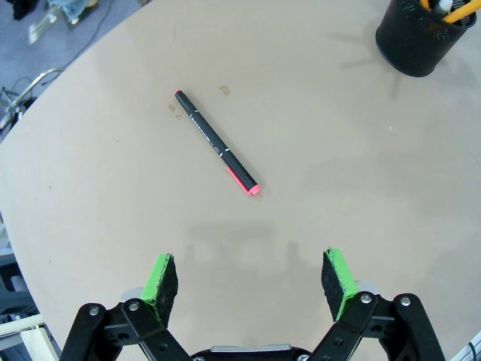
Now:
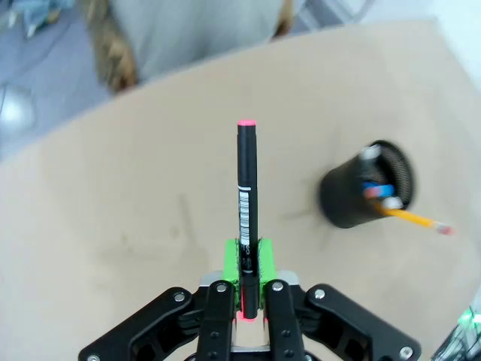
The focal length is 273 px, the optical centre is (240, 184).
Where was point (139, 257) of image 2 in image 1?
[189, 126]
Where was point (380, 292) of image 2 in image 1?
[473, 154]
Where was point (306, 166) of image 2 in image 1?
[357, 19]
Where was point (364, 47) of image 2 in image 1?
out of view
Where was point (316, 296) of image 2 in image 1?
on the gripper
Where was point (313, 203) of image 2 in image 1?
[374, 51]
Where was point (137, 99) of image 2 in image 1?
out of view
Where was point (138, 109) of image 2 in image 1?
[176, 1]
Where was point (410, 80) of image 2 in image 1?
out of view
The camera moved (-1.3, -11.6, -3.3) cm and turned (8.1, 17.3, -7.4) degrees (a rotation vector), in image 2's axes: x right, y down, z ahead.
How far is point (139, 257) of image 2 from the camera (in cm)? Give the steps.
In image 1: (189, 126)
Lens distortion: too large to triangulate
Depth by eye ≈ 28.4 cm
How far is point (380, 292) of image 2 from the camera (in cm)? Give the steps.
In image 1: (473, 154)
Lens distortion: too large to triangulate
Depth by eye ≈ 32.1 cm
